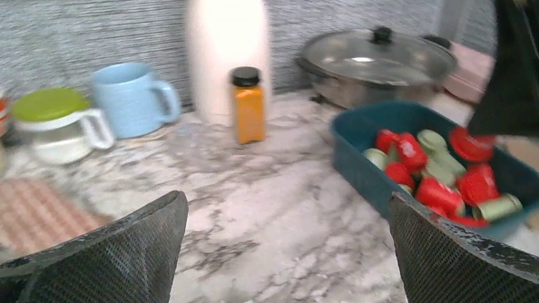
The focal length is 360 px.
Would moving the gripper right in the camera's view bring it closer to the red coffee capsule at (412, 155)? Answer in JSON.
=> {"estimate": "yes"}
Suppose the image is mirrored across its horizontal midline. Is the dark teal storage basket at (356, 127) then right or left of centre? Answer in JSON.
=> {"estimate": "right"}
